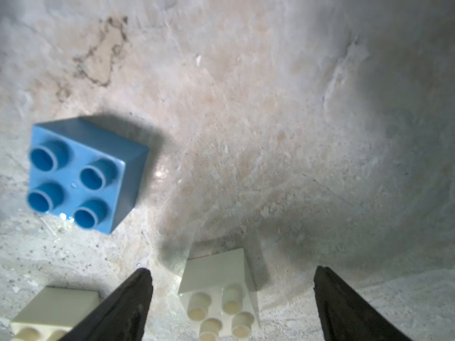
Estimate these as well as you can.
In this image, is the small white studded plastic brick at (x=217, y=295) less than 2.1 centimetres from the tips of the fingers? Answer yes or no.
yes
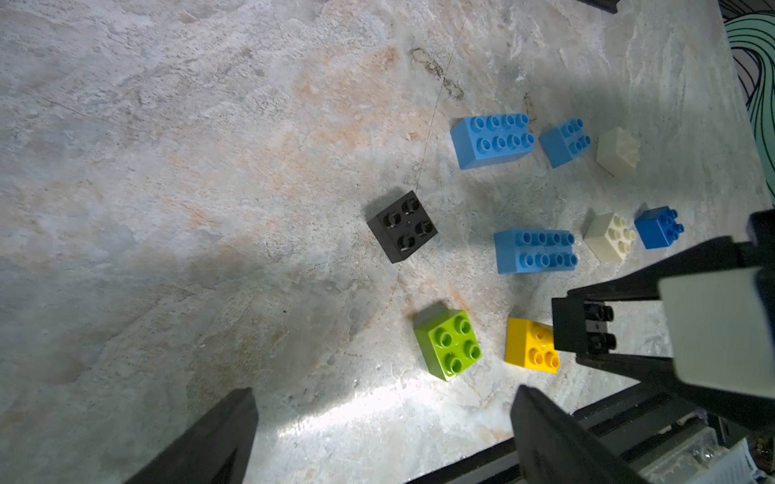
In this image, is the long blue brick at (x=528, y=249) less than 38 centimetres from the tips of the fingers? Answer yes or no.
yes
